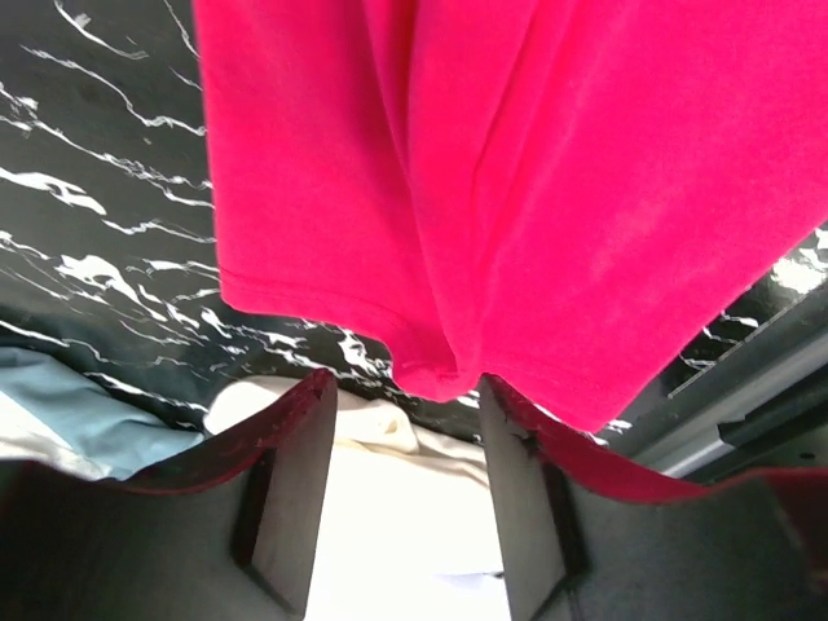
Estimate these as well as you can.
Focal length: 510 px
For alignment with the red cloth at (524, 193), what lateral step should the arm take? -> Right 1.4 in.
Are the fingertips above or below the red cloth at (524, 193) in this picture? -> Below.
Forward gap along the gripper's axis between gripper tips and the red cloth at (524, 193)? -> Approx. 2.1 in.
